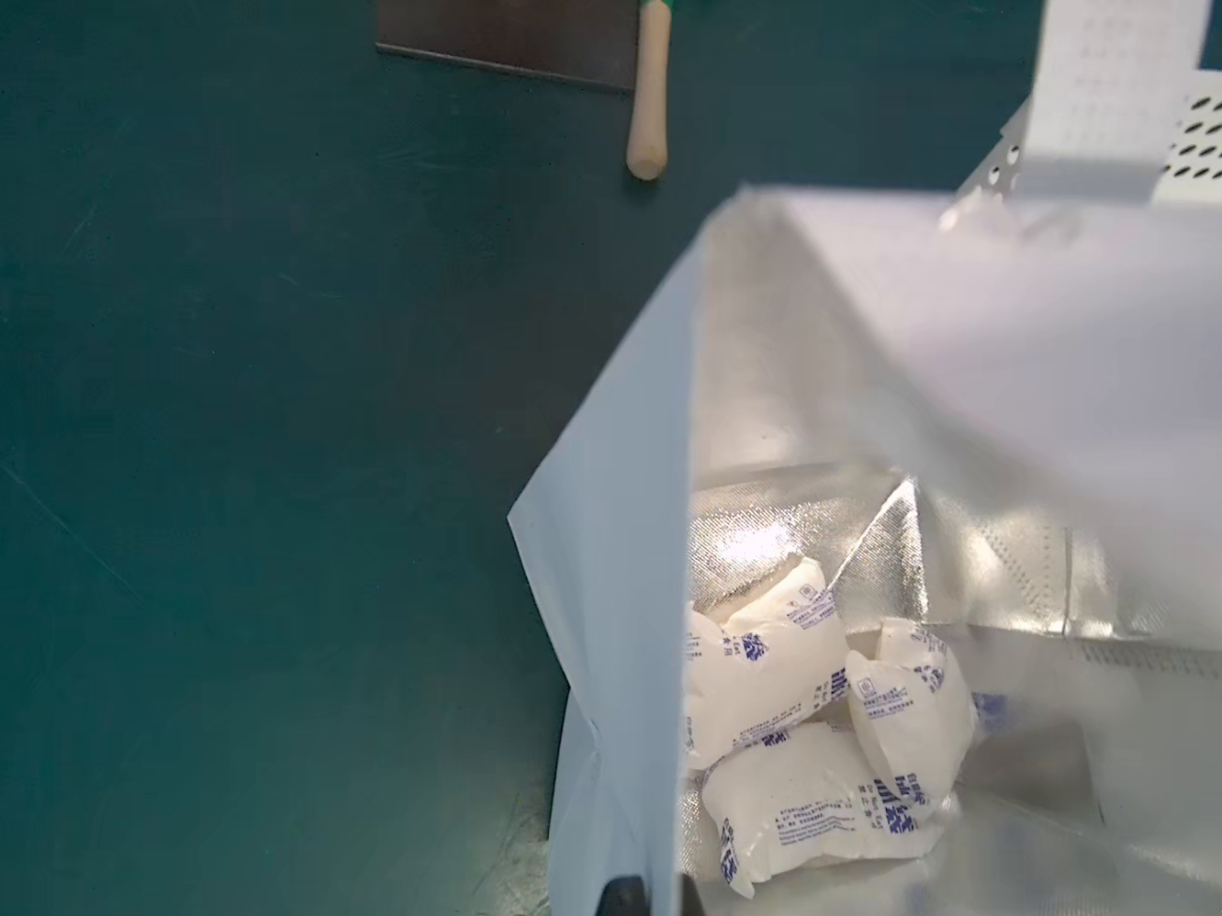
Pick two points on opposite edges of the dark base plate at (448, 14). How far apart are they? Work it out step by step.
Real size ≈ 13.7 cm
Opposite edges: (377, 1), (637, 15)
Size in the image = √((637 - 377)² + (15 - 1)²) = 260 px
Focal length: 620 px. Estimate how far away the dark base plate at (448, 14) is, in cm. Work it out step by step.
Distance from the camera = focal length · real size / size in the image = 620 · 13.7 / 260 = 32.7 cm
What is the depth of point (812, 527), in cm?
31.4
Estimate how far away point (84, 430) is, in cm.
28.1
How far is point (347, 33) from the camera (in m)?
0.32
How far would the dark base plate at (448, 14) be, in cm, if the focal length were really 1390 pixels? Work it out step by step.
Distance from the camera = focal length · real size / size in the image = 1390 · 13.7 / 260 = 73.2 cm
